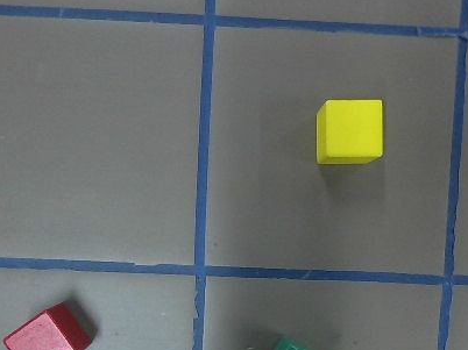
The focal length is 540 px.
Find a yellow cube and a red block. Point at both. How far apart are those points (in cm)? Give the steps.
Yellow cube: at (349, 123), depth: about 46.8 cm
Red block: at (43, 344), depth: about 47.0 cm
Gap in the image plane: about 32.8 cm
Depth gap = 47.0 - 46.8 = 0.2 cm
Distance = sqrt(gap in the image plane^2 + depth gap^2) = sqrt(32.8^2 + 0.2^2) = 32.8 cm
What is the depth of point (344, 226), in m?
0.522
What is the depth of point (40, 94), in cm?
51.1
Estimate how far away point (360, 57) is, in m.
0.516
